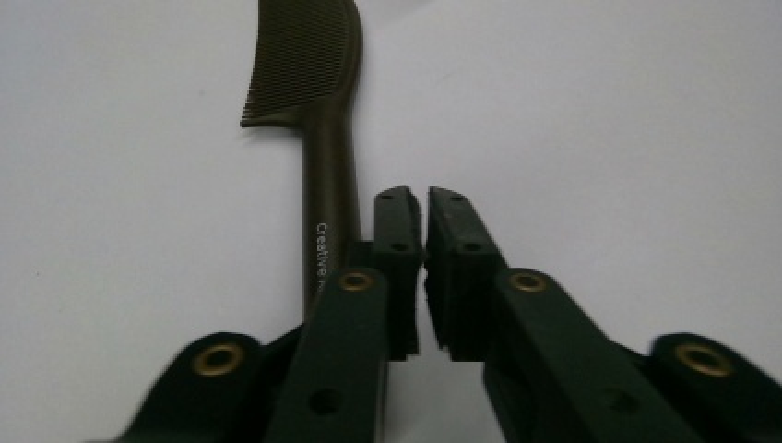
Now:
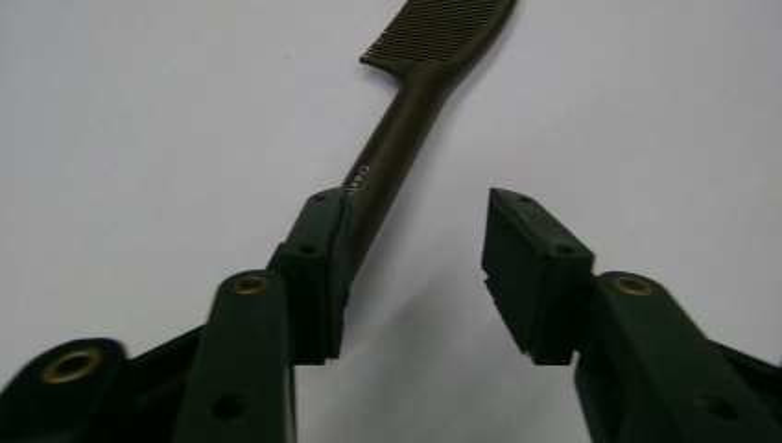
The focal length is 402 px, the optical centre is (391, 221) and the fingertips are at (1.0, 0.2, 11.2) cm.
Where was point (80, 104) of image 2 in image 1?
out of view
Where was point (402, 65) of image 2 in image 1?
[290, 113]
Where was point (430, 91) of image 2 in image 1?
[337, 125]
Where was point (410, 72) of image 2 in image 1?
[304, 117]
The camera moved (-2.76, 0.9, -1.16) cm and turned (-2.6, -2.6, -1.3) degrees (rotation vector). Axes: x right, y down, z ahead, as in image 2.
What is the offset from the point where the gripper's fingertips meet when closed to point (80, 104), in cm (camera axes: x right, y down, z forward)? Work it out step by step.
Match in image 1: out of view, so can't triangulate
Estimated depth: about 18.9 cm
Right of the camera: about -14.8 cm
Down from the camera: about -5.6 cm
Offset = (right, down, depth) - fingertips = (-14.8, -5.6, 18.9) - (1.0, 0.2, 11.2) = (-15.8, -5.8, 7.7) cm
Would the fingertips close on that exact spot? no
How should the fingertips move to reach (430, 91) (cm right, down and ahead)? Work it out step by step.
Match in image 1: (337, 125)
Lens distortion: small
With the camera's turn undone = (337, 125) rotated by (2.6, 2.6, 1.3) degrees = (357, 105)
Shift in x = 357 - 430 = -73 px
Pixels from centre = 357 - 391 = -34 px
Depth = (focal length * move right - pixels from centre * move ahead) / shift = (402 * (-2.76) - (-34) * (-1.16)) / (-73) = (-1109.52 - 39.44) / (-73) = -1148.96 / (-73) = 15.7 cm
Right of the camera = (x - centre x) * depth / focal length = (430 - 391) * 15.7 / 402 = 1.5 cm
Down from the camera = (y - centre y) * depth / focal length = (91 - 221) * 15.7 / 402 = -5.1 cm
Offset = (right, down, depth) - fingertips = (1.5, -5.1, 15.7) - (1.0, 0.2, 11.2) = (0.5, -5.3, 4.5) cm
Would the fingertips close on that exact spot? no
